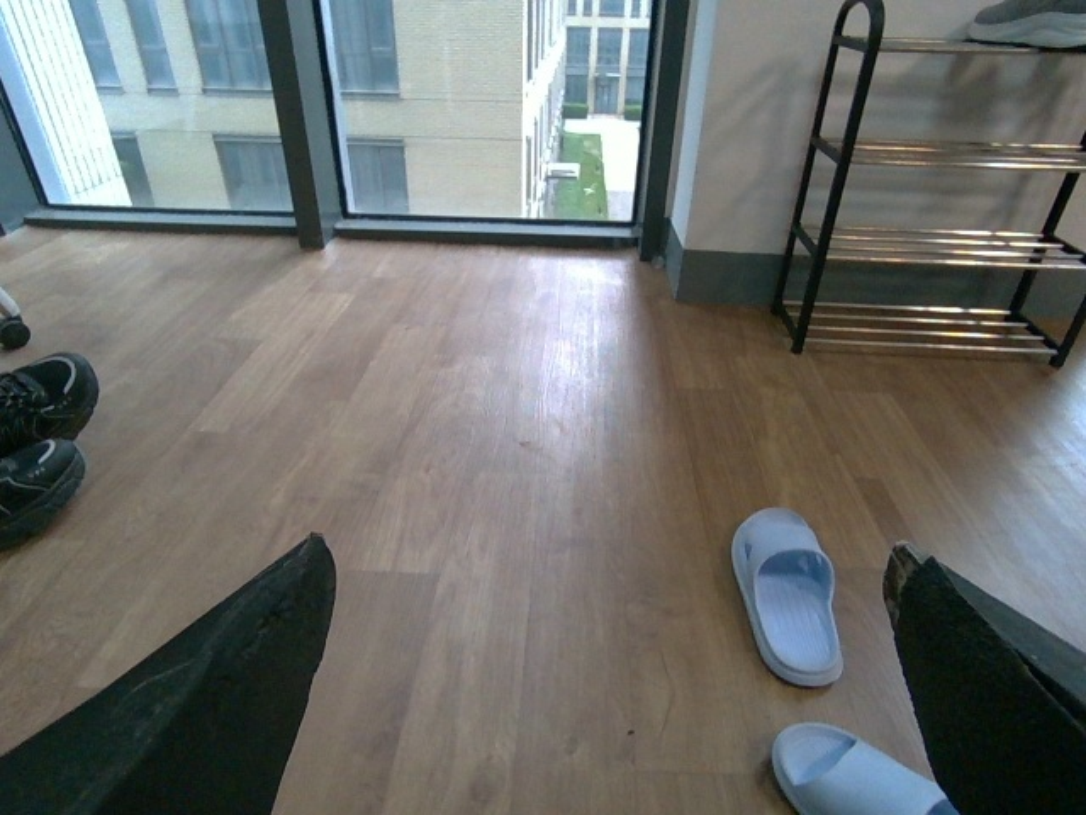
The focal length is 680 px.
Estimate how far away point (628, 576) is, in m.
0.776
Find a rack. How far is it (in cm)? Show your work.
Pixel: (1027, 253)
Endpoints: (803, 174), (1072, 188)
Span in pixels = √((1072 - 803)² + (188 - 174)²) = 269 px
Actual span ≈ 51.7 cm
Distance from the camera = focal length × actual span / span in pixels = 680 × 51.7 / 269 = 130.7 cm
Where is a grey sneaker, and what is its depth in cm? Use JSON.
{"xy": [996, 26], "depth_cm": 111.7}
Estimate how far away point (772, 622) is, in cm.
68.5
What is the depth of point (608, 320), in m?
1.377
